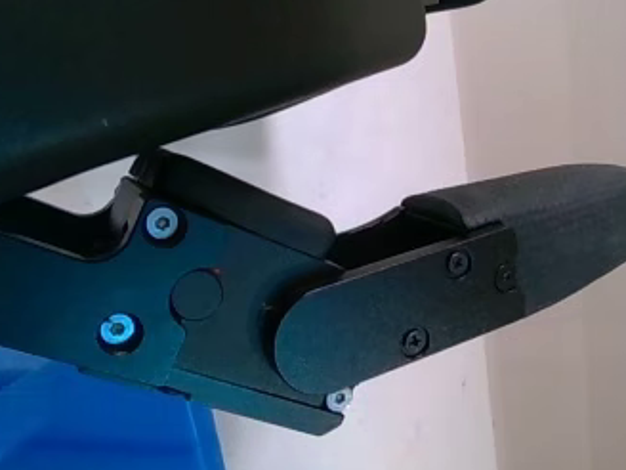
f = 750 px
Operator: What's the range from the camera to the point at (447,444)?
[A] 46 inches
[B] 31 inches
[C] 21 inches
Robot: C
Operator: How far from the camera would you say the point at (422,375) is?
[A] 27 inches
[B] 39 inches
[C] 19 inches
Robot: C
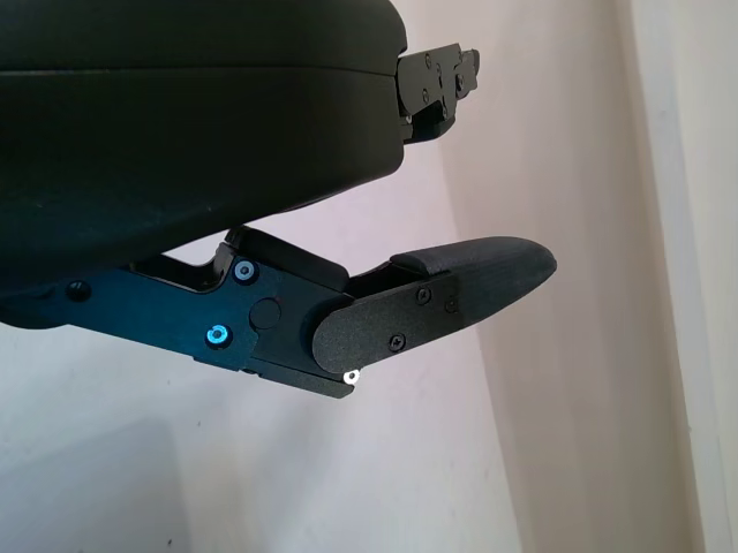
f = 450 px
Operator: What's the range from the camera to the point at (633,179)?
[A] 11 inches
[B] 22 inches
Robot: B
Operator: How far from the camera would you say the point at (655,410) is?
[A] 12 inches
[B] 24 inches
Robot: B
